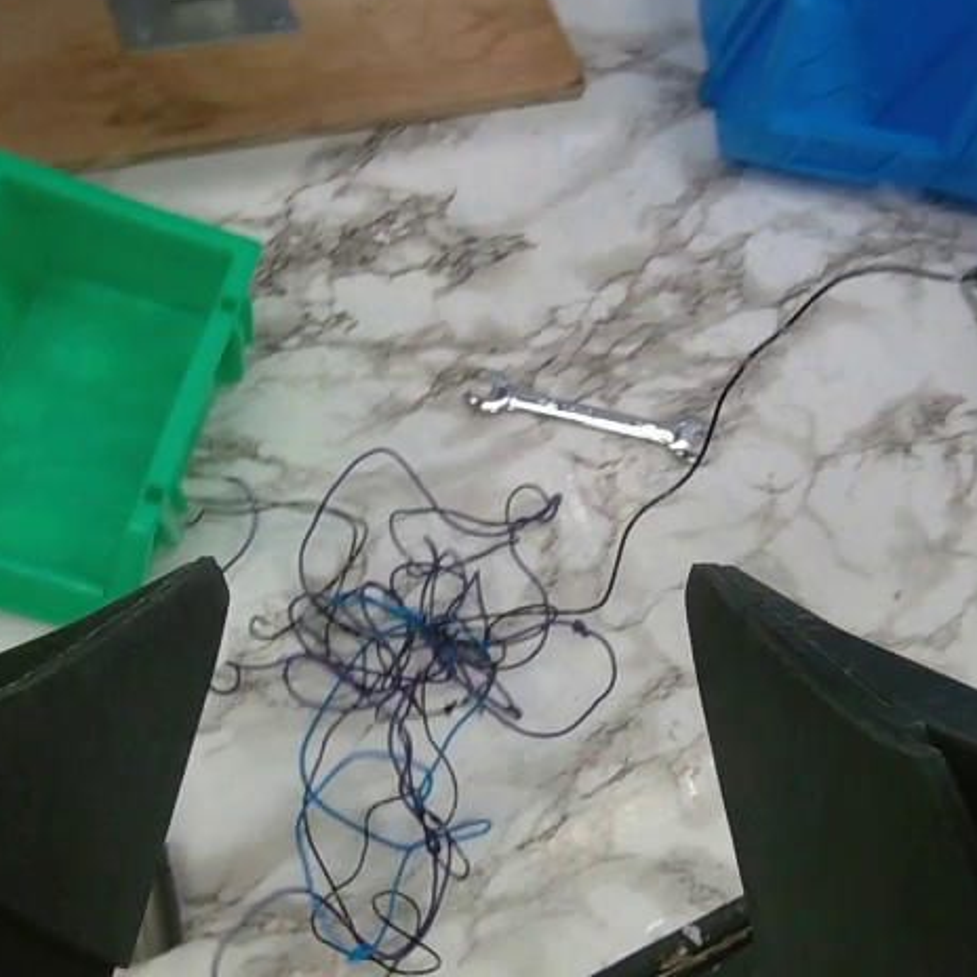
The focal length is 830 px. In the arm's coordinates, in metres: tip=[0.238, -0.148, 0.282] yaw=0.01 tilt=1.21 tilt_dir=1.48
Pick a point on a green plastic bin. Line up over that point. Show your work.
Green plastic bin: at (11, 439)
Going straight down, the gripper lands at: (338, 694)
Gap right in the image ≈ -0.160 m
Gap up in the image ≈ 0.114 m
Image right, in the arm's axes = (cos(yaw), sin(yaw)) = (cos(0.01), sin(0.01)) = (1.000, 0.010)
Image up, in the arm's axes = (-sin(yaw), cos(yaw)) = (-0.010, 1.000)
Move = gap right × image right + gap up × image up = -0.160 × (1.000, 0.010) + 0.114 × (-0.010, 1.000) = (-0.161, 0.112) m
Goal = tip + move = (0.238, -0.148) + (-0.161, 0.112) = (0.077, -0.036) m
Length of the move = √((-0.161)² + 0.112²) = 0.196 m
Lined up before the move (within 0.02 m)? 0.196 ≥ 0.02, so no
